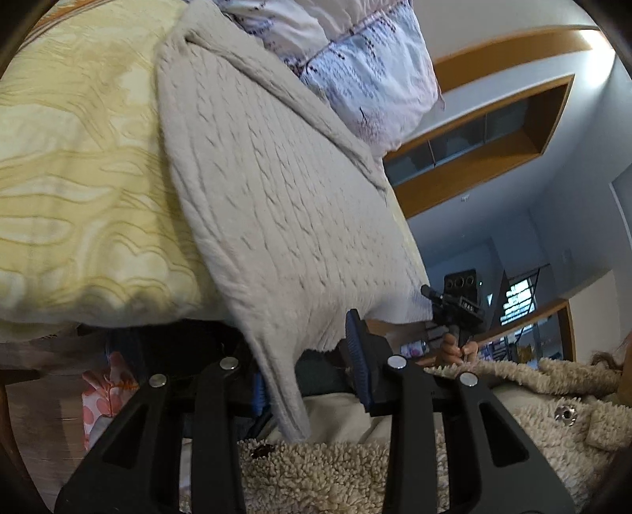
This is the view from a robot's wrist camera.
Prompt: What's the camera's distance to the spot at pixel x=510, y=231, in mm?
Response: 2955 mm

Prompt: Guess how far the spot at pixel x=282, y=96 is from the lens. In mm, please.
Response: 224 mm

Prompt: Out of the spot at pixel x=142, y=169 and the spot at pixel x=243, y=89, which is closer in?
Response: the spot at pixel x=142, y=169

